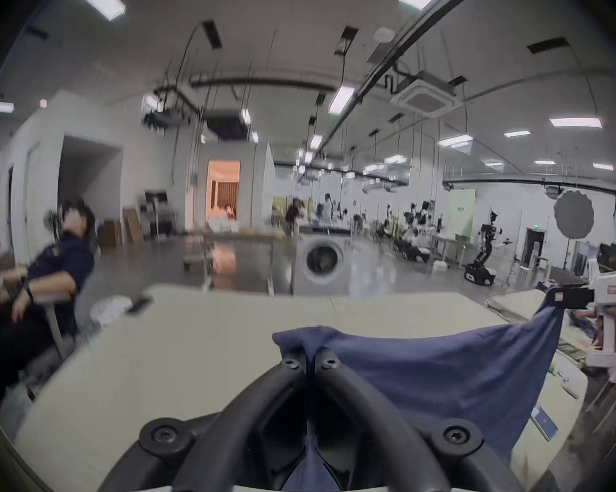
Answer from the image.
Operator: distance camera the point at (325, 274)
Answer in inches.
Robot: Estimated at 92.5 inches.
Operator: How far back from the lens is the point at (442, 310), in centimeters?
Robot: 99.0 centimeters from the camera.
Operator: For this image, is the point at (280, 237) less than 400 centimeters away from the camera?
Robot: Yes.
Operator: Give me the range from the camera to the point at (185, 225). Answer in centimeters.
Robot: 586.6 centimeters or so.
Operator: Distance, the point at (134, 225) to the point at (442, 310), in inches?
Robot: roughly 239.7 inches
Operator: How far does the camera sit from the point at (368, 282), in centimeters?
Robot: 316.3 centimeters, roughly.
